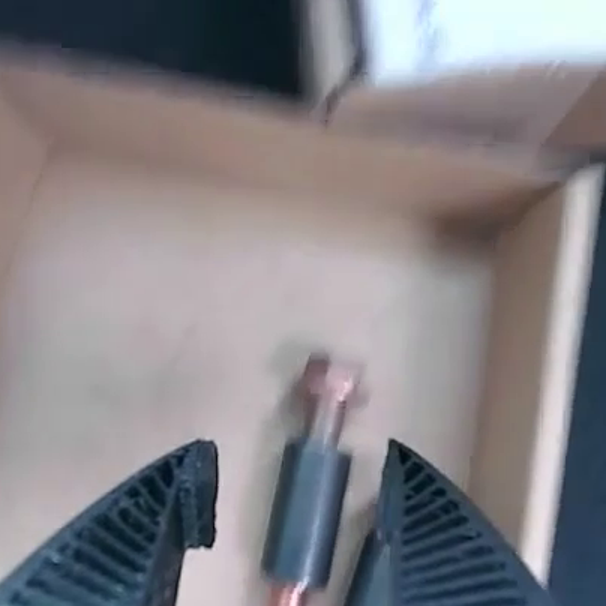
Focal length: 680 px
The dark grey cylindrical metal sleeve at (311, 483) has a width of 0.7 in.
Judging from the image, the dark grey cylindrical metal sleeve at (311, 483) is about 1.4 in long.
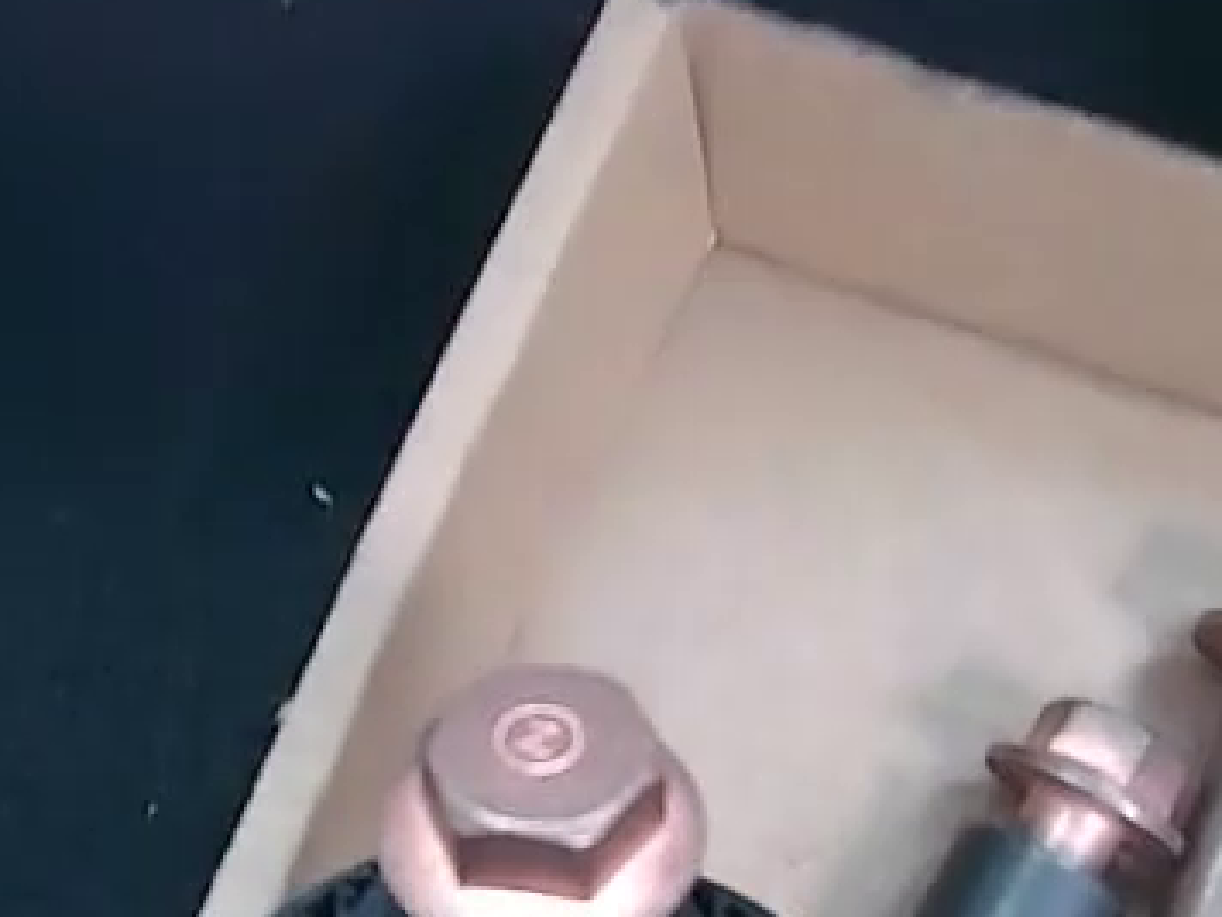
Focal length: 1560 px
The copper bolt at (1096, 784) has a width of 0.7 in.
